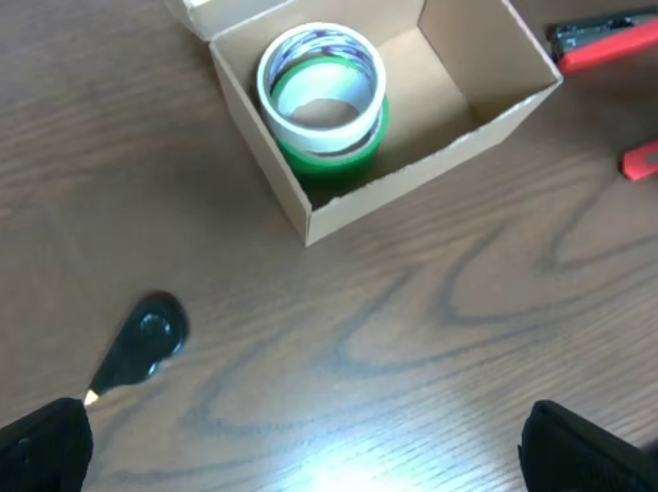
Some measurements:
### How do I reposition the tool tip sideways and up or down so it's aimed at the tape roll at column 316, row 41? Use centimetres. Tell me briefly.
Shift 1.1 cm to the right and 6.6 cm up.

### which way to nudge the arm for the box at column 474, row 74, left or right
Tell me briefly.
Easy: right.

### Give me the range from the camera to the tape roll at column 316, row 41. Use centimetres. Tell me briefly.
Looks like 33.7 cm.

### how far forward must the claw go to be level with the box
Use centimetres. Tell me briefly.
The box is 33.4 cm ahead.

